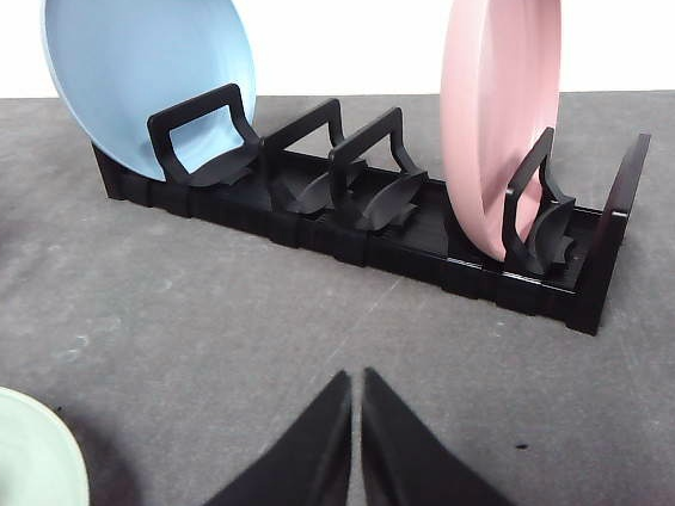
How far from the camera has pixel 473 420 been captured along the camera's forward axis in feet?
0.847

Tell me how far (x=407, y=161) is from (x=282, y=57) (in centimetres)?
33.3

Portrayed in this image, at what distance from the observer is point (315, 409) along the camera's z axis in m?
0.103

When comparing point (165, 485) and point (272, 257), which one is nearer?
point (165, 485)

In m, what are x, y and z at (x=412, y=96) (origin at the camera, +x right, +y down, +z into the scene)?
(0.096, -0.200, 0.689)

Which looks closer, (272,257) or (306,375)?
(306,375)

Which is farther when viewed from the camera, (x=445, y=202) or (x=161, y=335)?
(x=445, y=202)

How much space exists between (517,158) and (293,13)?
391 mm

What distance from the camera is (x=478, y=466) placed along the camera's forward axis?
0.237 m

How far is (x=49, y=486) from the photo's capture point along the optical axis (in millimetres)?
229

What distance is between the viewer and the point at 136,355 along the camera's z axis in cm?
31.0

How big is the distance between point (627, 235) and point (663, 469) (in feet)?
0.670

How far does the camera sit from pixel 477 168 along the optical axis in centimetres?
25.9

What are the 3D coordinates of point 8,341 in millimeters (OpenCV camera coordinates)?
(-192, 52, 324)

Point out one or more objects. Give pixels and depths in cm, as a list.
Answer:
- blue plate [142, 57]: 45.5 cm
- pink plate [494, 106]: 35.0 cm
- black dish rack [356, 224]: 37.1 cm

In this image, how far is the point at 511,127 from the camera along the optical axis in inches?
15.12

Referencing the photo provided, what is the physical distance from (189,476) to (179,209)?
250mm

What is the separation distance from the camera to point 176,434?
26.1 centimetres
